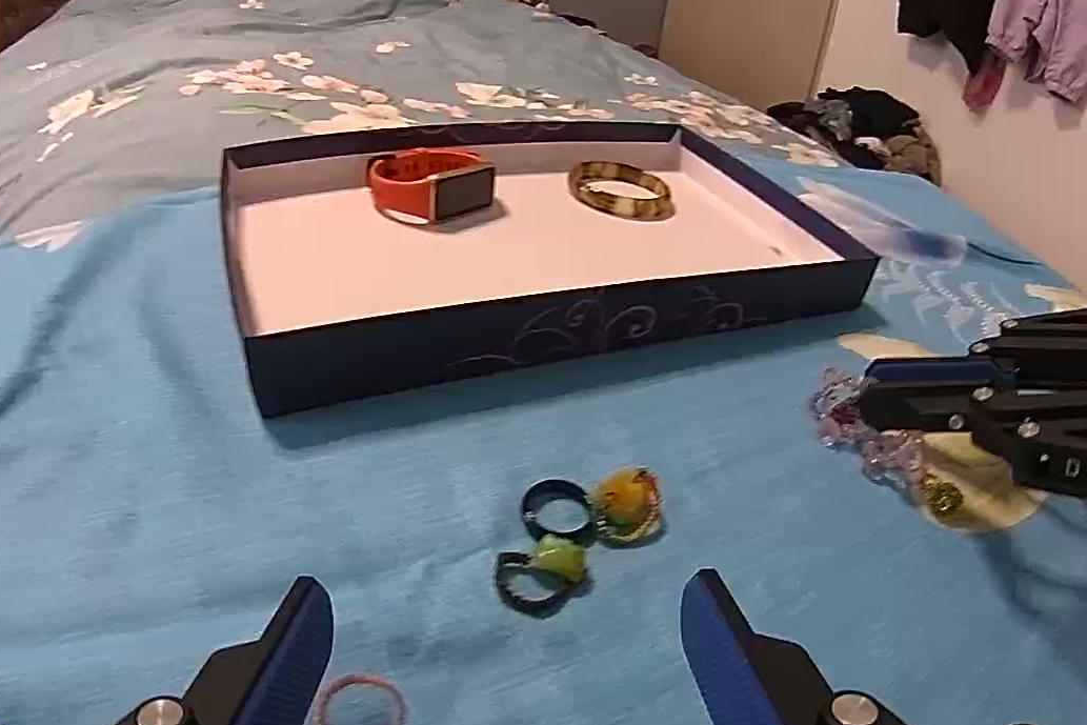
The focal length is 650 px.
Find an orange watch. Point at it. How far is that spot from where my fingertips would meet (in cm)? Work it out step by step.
Where the fingertips would meet: at (504, 586), depth ≈ 13.1 cm
Orange watch: at (424, 183), depth ≈ 29.5 cm
Ahead = object depth - fingertip depth = 29.5 - 13.1 = 16.4 cm
Right of the fingertips ≈ -3.8 cm
Down from the fingertips ≈ -14.7 cm
Distance = sqrt(ahead^2 + right^2 + down^2) = sqrt(16.4^2 + (-3.8)^2 + (-14.7)^2) = 22.3 cm
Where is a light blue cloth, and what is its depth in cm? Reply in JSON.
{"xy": [3, 486], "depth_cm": 16.4}
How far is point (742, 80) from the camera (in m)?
2.063
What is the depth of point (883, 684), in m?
0.151
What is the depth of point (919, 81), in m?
1.397
